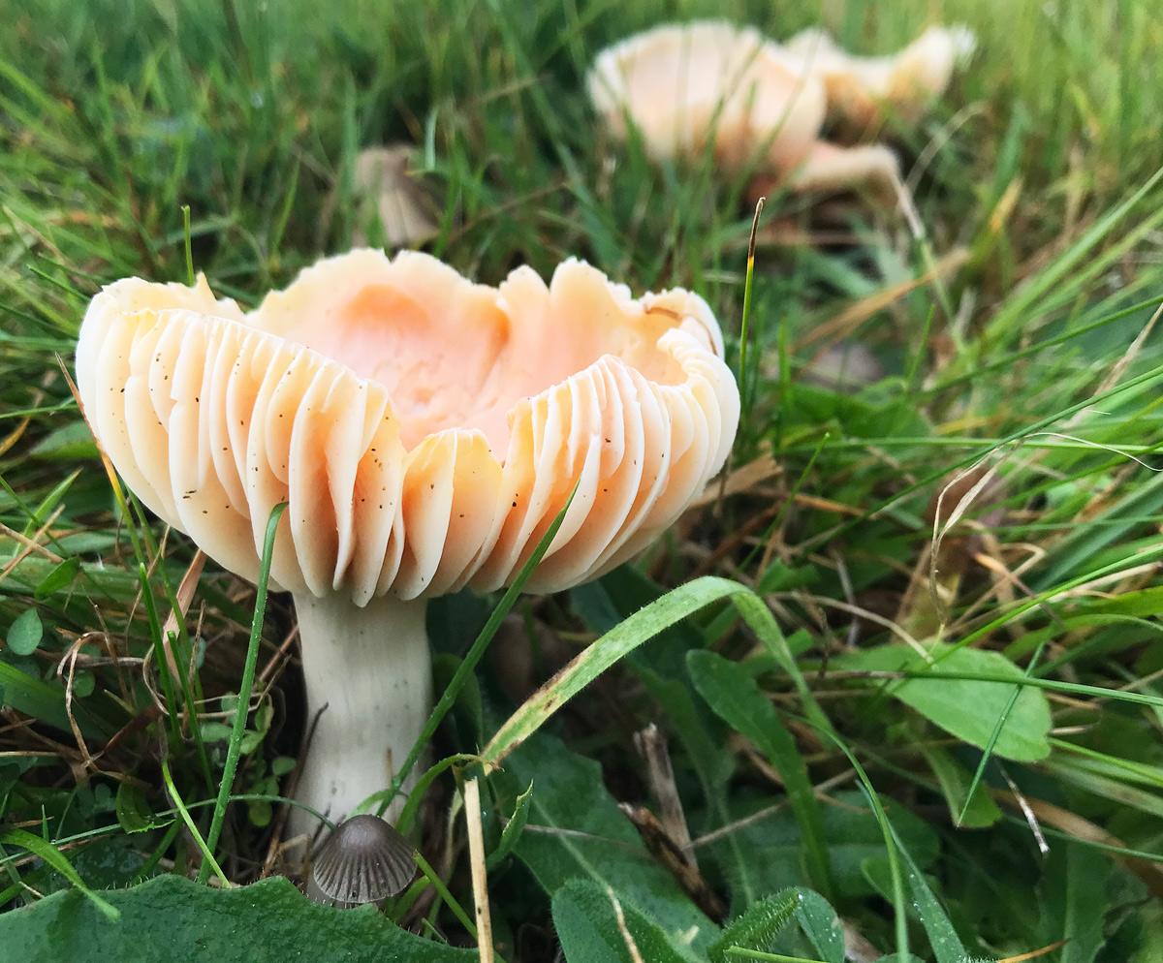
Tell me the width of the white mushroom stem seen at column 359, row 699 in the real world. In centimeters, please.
1.3 cm
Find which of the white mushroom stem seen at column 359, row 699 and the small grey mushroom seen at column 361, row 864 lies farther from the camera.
The white mushroom stem
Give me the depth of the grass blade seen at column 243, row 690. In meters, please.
0.110 m
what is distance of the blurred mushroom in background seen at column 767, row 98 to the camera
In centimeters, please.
25.3 cm
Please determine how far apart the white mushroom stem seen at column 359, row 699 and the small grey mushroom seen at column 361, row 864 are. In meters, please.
0.024 m
